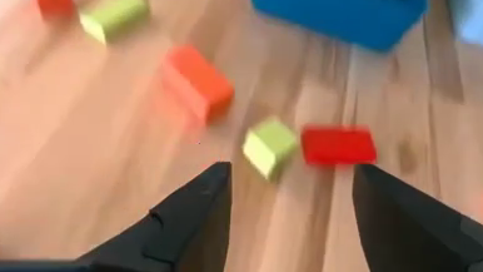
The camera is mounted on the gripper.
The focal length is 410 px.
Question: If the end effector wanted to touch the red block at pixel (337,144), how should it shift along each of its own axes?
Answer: right 5.1cm, then down 8.5cm, then forward 21.3cm

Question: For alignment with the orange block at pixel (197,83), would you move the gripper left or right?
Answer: left

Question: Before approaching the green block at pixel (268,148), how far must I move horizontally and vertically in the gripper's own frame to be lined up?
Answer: left 0.7cm, then down 7.1cm

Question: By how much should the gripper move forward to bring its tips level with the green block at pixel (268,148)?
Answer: around 17.5cm

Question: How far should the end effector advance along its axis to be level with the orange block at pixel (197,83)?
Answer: around 21.4cm

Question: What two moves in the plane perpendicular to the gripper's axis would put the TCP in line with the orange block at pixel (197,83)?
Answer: left 6.3cm, then down 3.3cm

